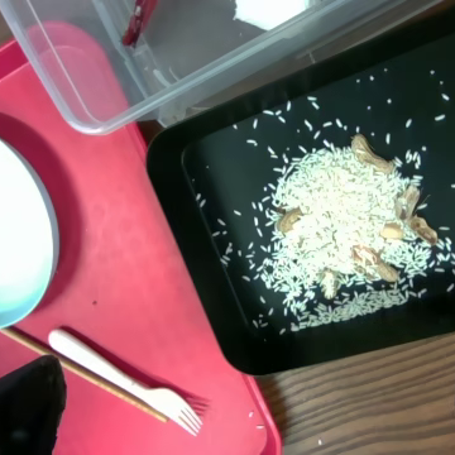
**Question:** Please say distance from gripper finger tip until the red rectangular serving tray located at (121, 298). I need it in mm. No need to be exact. Answer in JSON.
**Answer:** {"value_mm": 281}

**Question:** How far forward, along the gripper's axis, is the wooden chopstick from the tips of the jaws in mm? No need to be exact. Answer in JSON.
**Answer:** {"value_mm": 227}

**Question:** gripper has to go left to reach the wooden chopstick? Answer in JSON.
**Answer:** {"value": true}

